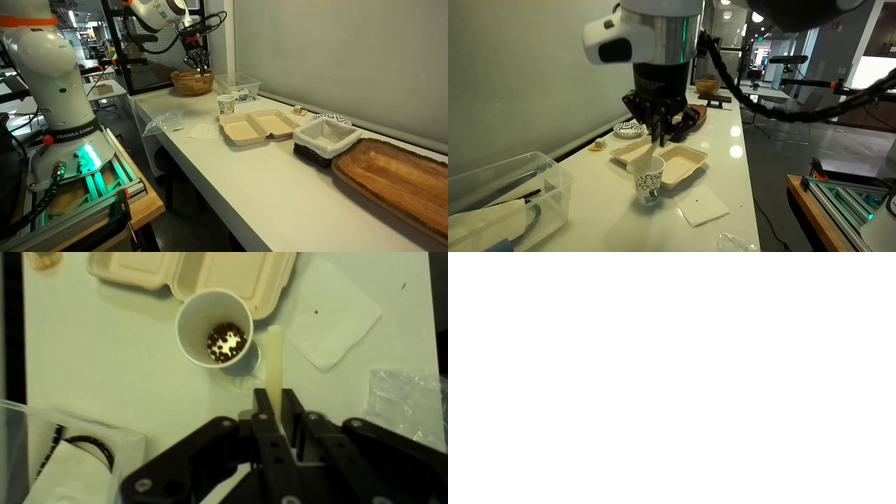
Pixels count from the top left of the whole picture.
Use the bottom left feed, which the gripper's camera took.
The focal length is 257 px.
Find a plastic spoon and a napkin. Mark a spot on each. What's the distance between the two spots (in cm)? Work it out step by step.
Plastic spoon: at (274, 357), depth: about 16.6 cm
Napkin: at (333, 329), depth: about 37.4 cm
Gap in the image plane: about 13.8 cm
Depth gap = 37.4 - 16.6 = 20.8 cm
Distance = sqrt(gap in the image plane^2 + depth gap^2) = sqrt(13.8^2 + 20.8^2) = 25.0 cm
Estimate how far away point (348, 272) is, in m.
0.374
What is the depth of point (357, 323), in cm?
36.8
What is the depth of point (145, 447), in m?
0.416
